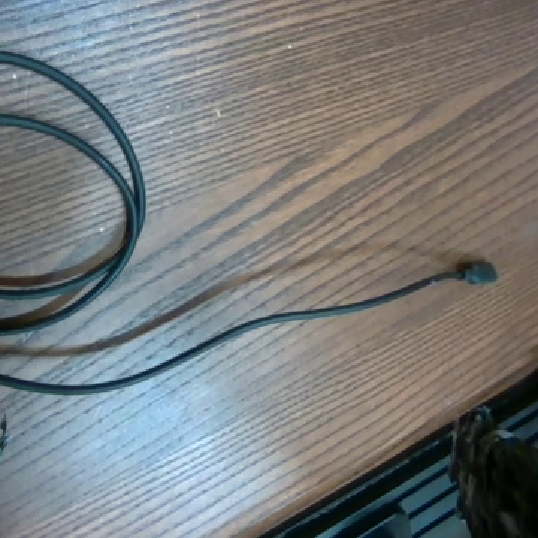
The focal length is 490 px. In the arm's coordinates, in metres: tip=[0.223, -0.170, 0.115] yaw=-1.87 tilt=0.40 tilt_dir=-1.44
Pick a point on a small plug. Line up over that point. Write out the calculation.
Small plug: at (478, 274)
Going straight down, the gripper lands at: (124, 270)
Gap right in the image ≈ 0.201 m
Gap up in the image ≈ -0.021 m
Image right, in the arm's axes = (cos(yaw), sin(yaw)) = (cos(-1.87), sin(-1.87)) = (-0.295, -0.956)
Image up, in the arm's axes = (-sin(yaw), cos(yaw)) = (0.956, -0.295)
Move = gap right × image right + gap up × image up = 0.201 × (-0.295, -0.956) + (-0.021) × (0.956, -0.295) = (-0.079, -0.186) m
Goal = tip + move = (0.223, -0.170) + (-0.079, -0.186) = (0.144, -0.356) m
Distance to move = √((-0.079)² + (-0.186)²) = 0.202 m
Lined up to begin with (within 0.02 m)? 0.202 ≥ 0.02, so no
